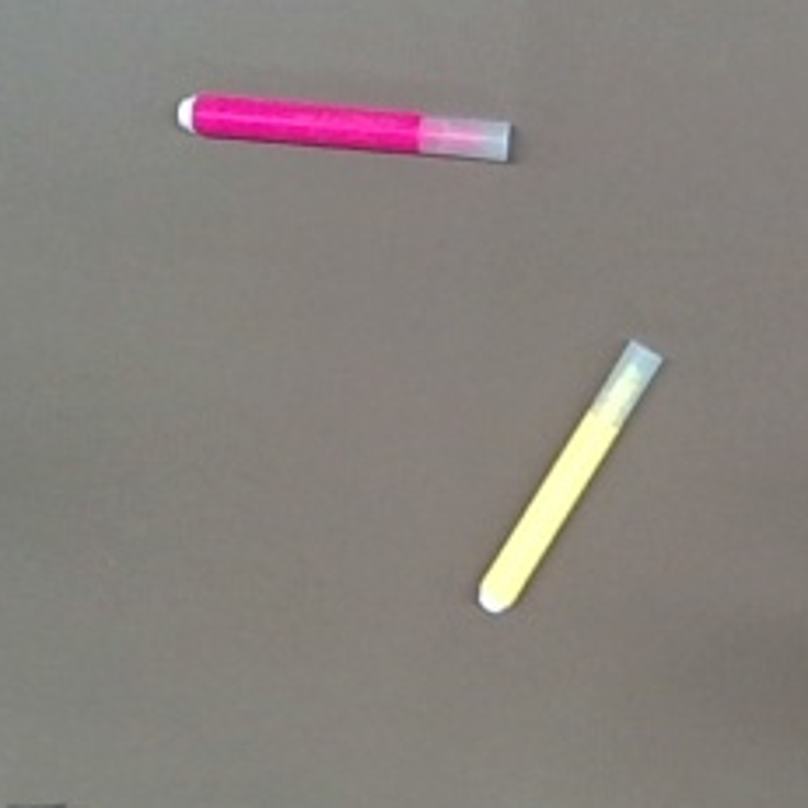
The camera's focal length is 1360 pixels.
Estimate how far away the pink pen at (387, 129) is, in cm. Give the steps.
Physical size ≈ 13.4 cm
Edge pixels: (179, 112), (507, 139)
Apparent size = √((507 − 179)² + (139 − 112)²) = 329 px
Depth = focal length × physical size / apparent size = 1360 × 13.4 / 329 = 55.4 cm
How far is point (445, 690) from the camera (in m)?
0.60
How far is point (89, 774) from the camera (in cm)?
61.2
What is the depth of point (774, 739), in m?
0.60
